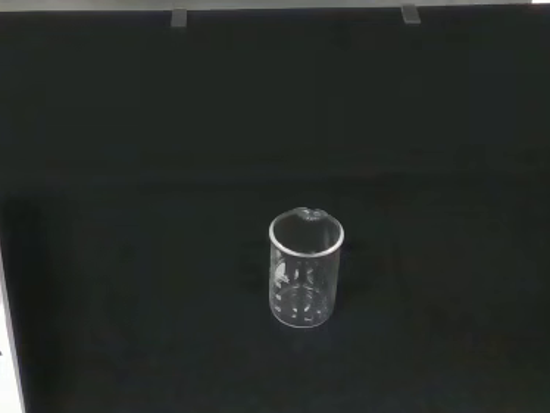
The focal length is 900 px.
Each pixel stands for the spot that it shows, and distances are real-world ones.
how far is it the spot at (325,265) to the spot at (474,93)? About 36.0 cm, straight-line.
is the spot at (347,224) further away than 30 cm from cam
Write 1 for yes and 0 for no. 1
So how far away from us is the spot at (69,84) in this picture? 92.2 cm, roughly.
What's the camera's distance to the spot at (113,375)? I'd say 63.3 cm.
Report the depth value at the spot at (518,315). It's 69.1 cm away.
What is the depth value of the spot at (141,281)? Maybe 70.6 cm.
